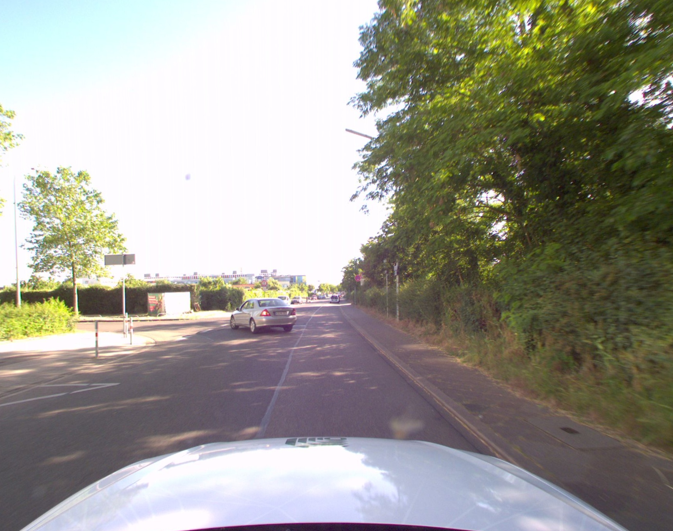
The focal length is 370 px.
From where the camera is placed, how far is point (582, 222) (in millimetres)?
6921

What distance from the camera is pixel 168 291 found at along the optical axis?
32042mm

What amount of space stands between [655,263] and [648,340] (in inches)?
32.5

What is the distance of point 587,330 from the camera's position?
5.07 meters

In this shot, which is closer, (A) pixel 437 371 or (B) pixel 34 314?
(A) pixel 437 371

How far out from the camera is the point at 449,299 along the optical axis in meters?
11.3

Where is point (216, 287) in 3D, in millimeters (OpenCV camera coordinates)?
(-14899, 2762, 45157)

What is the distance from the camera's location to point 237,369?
287 inches

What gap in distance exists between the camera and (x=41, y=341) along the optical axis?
502 inches

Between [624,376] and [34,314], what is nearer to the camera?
[624,376]

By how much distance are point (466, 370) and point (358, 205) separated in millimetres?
5592

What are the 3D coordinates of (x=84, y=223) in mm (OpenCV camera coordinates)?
(-17822, -2912, 25452)

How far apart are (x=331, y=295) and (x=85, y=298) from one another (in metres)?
40.9

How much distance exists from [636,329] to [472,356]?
3786 mm

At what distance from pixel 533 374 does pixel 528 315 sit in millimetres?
1295

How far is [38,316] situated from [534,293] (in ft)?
58.7

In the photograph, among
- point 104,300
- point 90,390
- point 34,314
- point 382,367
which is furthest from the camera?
point 104,300

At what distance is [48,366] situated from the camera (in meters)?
7.91

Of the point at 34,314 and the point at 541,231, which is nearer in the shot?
the point at 541,231

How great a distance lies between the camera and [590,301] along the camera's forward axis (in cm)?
511

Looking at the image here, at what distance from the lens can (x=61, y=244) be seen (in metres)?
25.9

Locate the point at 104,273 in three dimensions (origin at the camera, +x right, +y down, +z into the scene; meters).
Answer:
(-17.60, 0.63, 27.13)

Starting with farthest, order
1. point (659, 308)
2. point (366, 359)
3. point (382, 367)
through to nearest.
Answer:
point (366, 359) → point (382, 367) → point (659, 308)
